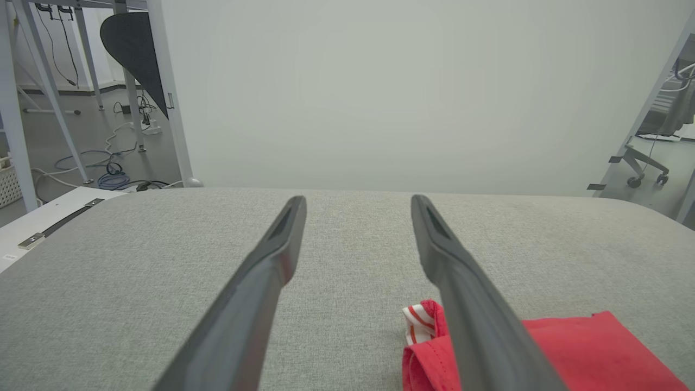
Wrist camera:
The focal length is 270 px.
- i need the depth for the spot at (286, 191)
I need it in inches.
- 17.4 inches
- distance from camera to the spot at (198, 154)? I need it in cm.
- 65.5 centimeters
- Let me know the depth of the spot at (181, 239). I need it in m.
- 0.312 meters
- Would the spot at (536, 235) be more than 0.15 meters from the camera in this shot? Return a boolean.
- true
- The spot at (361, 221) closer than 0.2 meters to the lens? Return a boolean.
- false
